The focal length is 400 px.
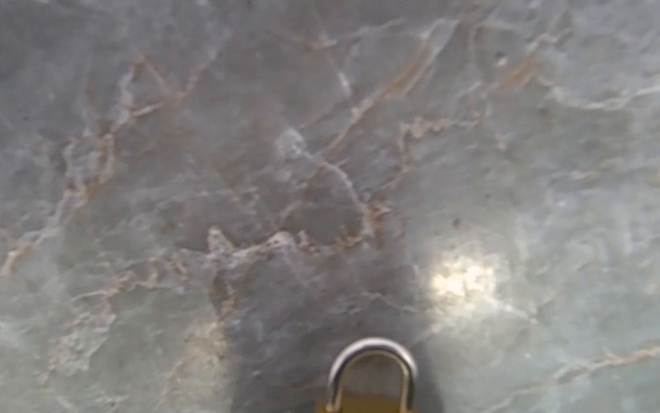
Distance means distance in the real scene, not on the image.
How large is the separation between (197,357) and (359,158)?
57mm

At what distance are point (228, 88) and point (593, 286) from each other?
3.44 inches

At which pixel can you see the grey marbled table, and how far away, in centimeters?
[65,132], 8.0 centimeters

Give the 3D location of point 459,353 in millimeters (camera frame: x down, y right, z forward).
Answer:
(32, 31, 91)

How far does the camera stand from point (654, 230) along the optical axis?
8.5cm

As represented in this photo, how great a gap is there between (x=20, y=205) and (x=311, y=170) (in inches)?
2.40

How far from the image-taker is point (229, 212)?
3.29 inches

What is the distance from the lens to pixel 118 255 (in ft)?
0.28

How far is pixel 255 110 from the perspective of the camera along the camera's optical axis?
0.08 m

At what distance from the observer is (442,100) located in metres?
0.08

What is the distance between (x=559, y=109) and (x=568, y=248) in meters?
0.03

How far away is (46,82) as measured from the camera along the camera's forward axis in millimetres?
78

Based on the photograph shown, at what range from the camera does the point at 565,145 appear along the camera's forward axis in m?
0.08

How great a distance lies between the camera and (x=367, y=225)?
85 millimetres

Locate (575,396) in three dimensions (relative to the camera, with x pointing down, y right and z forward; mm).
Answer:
(43, 60, 94)
